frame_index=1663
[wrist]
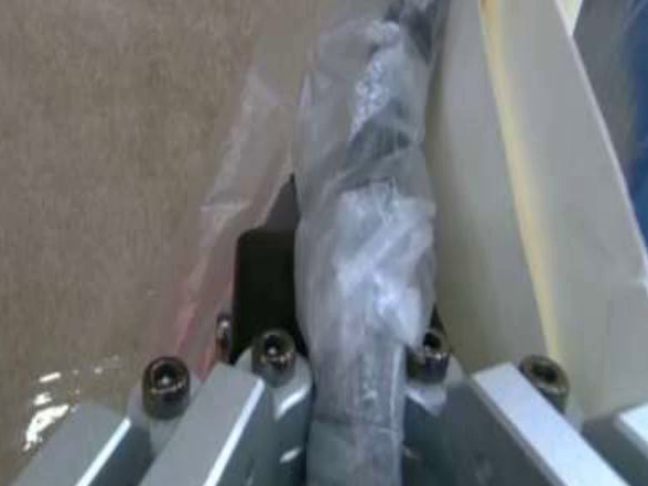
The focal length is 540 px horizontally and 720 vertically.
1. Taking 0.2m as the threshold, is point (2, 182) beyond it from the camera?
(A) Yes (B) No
(A)
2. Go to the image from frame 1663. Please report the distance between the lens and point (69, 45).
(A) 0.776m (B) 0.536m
(B)
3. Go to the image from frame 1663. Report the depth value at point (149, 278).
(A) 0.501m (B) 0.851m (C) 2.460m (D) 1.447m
(A)
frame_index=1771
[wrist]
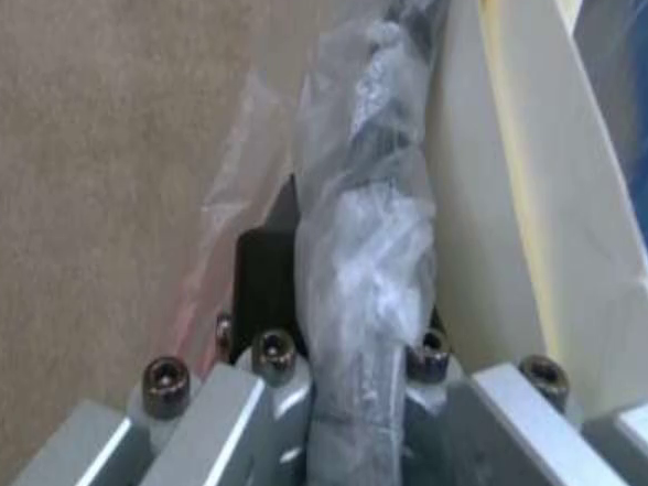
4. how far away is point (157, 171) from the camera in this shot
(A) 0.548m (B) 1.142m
(A)
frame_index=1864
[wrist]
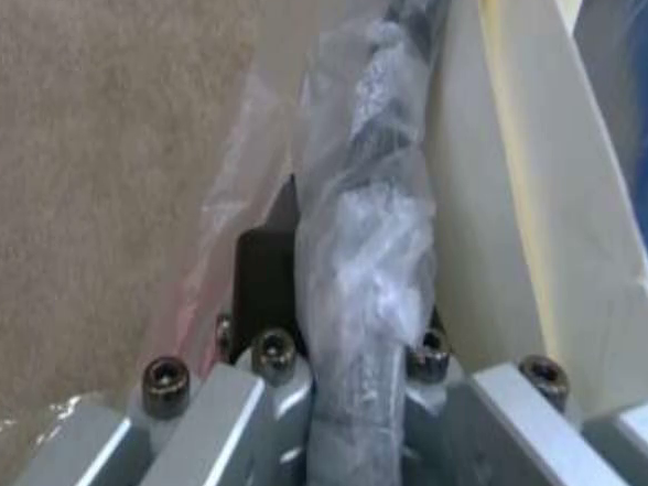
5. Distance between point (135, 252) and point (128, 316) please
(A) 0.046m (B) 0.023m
(A)
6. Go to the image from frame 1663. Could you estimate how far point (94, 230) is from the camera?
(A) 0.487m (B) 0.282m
(A)
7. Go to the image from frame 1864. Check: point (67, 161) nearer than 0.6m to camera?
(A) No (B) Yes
(B)
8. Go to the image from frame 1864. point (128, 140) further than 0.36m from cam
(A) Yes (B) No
(A)
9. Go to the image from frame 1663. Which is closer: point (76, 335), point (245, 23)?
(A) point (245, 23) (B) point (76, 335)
(B)
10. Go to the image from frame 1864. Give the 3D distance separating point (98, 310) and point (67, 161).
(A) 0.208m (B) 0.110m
(B)
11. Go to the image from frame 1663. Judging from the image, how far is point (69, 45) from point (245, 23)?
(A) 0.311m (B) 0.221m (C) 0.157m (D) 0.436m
(B)
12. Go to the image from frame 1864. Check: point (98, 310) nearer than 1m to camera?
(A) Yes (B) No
(A)
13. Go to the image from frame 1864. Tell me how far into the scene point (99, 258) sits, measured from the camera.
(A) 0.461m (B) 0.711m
(A)
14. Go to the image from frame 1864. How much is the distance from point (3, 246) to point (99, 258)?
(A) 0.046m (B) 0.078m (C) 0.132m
(B)
